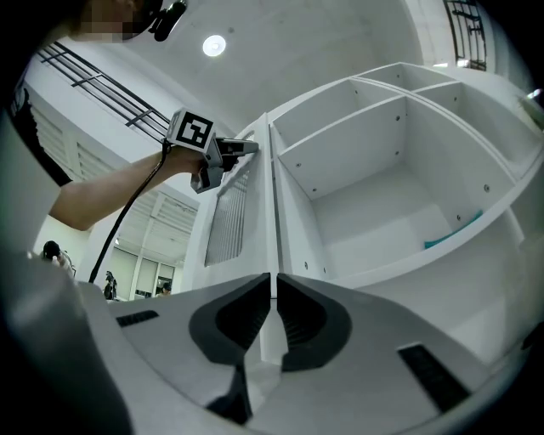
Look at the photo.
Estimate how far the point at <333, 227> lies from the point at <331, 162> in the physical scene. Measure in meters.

0.21 m

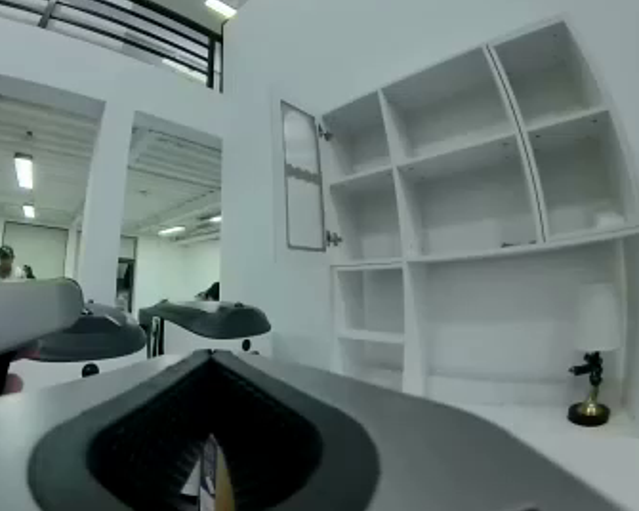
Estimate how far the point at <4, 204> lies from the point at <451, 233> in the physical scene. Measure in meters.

6.34 m

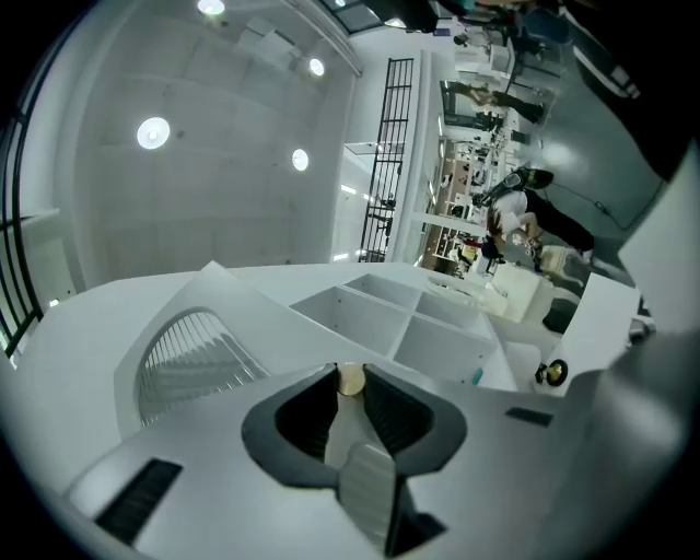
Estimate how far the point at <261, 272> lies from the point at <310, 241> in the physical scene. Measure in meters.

4.36 m

